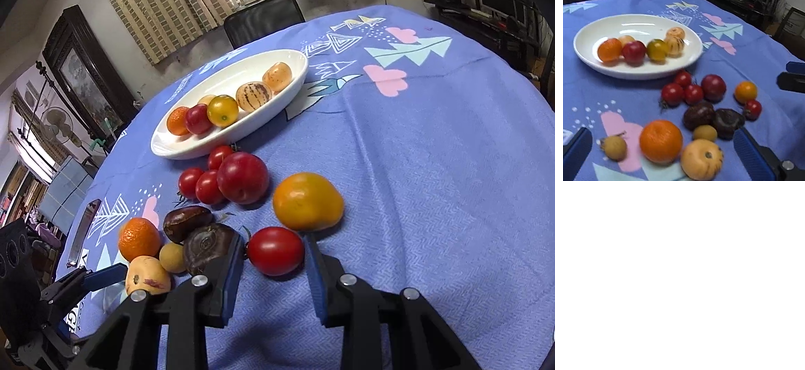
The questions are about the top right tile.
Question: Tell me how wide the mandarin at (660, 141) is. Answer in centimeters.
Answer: 4.4

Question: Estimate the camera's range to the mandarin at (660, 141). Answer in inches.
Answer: 6.3

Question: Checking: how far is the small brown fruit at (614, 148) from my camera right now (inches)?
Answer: 6.4

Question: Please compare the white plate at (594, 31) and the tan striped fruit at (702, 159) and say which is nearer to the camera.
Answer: tan striped fruit

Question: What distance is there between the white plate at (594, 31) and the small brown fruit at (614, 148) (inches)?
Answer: 10.9

